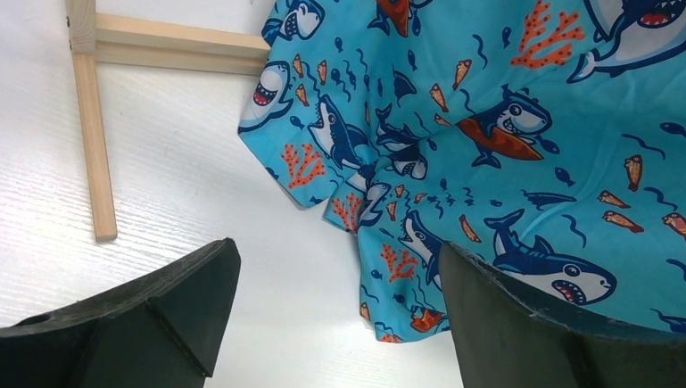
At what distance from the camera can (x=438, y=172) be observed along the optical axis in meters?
0.353

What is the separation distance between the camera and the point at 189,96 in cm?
31.8

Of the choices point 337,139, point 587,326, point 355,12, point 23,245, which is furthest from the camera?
point 337,139

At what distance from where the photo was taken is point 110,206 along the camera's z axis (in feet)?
0.835

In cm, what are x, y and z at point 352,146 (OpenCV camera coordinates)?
(1.0, -4.7, 39.2)

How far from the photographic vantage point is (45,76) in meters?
0.267

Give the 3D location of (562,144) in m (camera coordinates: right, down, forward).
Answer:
(0.147, -0.033, 0.256)

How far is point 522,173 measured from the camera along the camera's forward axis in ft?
0.958

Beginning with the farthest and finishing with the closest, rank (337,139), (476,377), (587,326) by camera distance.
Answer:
(337,139), (476,377), (587,326)

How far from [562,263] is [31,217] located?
338 mm

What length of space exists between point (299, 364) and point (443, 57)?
27.3 centimetres

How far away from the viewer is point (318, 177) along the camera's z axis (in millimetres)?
347

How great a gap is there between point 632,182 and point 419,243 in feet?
0.501

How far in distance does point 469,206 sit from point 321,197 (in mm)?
127

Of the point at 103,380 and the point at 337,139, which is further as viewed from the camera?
the point at 337,139

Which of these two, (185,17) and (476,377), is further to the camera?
(185,17)

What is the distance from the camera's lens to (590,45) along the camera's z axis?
222mm

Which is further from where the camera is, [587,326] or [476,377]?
[476,377]

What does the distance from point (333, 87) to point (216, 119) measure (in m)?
0.109

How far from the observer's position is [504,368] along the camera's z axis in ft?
0.270

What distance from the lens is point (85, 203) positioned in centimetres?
26.4

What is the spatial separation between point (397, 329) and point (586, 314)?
12.41 inches

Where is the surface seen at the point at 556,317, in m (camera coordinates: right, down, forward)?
(0.042, 0.024, 0.074)
